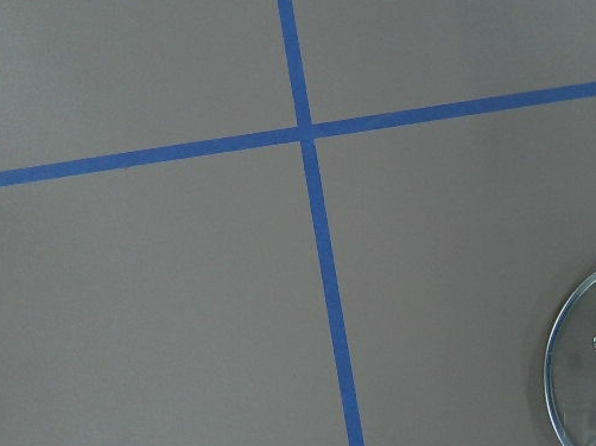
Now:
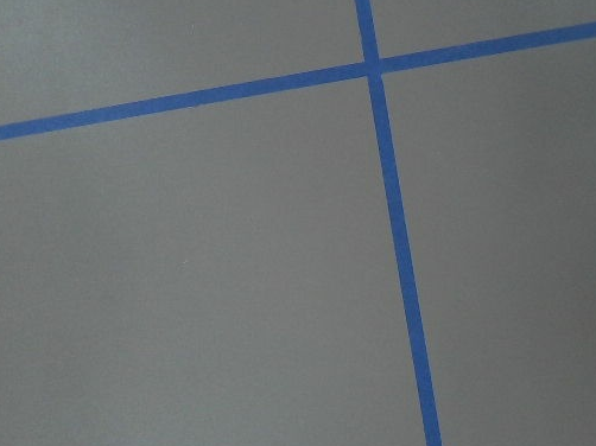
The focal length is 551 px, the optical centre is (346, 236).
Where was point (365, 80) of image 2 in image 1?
[298, 144]
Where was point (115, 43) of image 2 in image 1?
[42, 101]
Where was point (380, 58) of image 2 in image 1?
[313, 124]
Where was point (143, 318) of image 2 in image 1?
[70, 384]
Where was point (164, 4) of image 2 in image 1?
[94, 63]
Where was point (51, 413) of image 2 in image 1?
out of view
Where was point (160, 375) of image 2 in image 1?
[88, 442]
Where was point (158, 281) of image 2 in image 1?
[86, 346]
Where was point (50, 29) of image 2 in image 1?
out of view
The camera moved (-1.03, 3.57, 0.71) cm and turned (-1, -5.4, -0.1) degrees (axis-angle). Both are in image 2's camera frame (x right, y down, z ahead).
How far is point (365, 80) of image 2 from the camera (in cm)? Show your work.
Same point in image 1: (298, 144)
Lens distortion: small
Corrected for the turn = (298, 144) rotated by (1, 5.4, 0.1) degrees = (350, 134)
Shift in y = 134 - 80 = 54 px
Pixels from centre = 134 - 236 = -102 px
Depth = (focal length * move down - pixels from centre * move ahead) / shift = (551 * 3.57 - (-102) * 0.71) / 54 = (1967.07 - (-72.42)) / 54 = 2039.49 / 54 = 37.8 cm
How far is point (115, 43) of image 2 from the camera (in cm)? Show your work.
Same point in image 1: (42, 101)
Lens distortion: small
Corrected for the turn = (42, 101) rotated by (1, 5.4, 0.1) degrees = (106, 97)
Shift in y = 97 - 43 = 54 px
Pixels from centre = 97 - 236 = -139 px
Depth = (focal length * move down - pixels from centre * move ahead) / shift = (551 * 3.57 - (-139) * 0.71) / 54 = (1967.07 - (-98.69)) / 54 = 2065.76 / 54 = 38.3 cm
